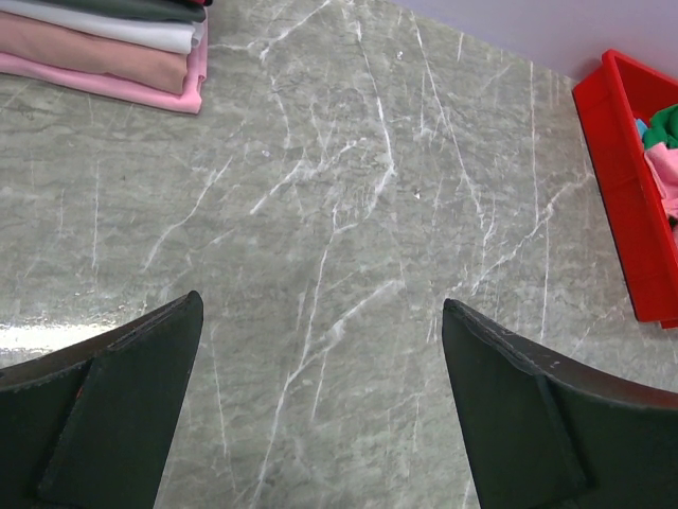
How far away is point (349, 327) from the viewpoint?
383 mm

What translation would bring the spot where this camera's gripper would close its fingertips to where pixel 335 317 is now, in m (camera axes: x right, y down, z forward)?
(0.004, 0.037, 0.231)

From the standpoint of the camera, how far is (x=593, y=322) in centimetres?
54.6

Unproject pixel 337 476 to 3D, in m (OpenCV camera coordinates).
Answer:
(0.000, 0.180, 0.338)

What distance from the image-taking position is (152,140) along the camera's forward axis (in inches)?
13.88

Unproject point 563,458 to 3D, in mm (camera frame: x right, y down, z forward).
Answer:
(38, 34, 69)

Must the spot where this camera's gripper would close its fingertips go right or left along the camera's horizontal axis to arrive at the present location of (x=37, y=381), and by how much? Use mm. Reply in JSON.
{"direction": "left", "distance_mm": 48}

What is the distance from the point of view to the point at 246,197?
0.376 meters

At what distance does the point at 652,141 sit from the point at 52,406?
0.851 m

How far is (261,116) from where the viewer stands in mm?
409

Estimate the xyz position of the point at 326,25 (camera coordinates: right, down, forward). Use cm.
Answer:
(-1.3, -27.4, 48.8)

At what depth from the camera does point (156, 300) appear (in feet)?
1.039

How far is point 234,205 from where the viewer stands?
369mm

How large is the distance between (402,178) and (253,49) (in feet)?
0.685

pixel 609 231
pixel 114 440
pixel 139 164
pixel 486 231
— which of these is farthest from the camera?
pixel 609 231

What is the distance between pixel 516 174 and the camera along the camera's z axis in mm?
566

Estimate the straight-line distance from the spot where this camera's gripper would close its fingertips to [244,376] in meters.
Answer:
0.207

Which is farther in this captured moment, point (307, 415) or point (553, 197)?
point (553, 197)

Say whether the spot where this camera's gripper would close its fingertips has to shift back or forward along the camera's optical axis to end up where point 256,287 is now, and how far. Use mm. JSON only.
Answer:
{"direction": "forward", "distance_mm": 206}

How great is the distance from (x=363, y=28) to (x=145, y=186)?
346 mm

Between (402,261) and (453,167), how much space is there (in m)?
0.160

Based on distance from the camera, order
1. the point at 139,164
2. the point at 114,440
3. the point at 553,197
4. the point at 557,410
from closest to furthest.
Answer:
1. the point at 557,410
2. the point at 114,440
3. the point at 139,164
4. the point at 553,197

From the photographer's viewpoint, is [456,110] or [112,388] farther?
[456,110]

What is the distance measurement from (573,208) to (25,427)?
675 mm

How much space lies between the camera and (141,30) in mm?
308

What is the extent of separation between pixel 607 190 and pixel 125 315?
680 mm

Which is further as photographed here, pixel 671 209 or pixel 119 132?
pixel 671 209
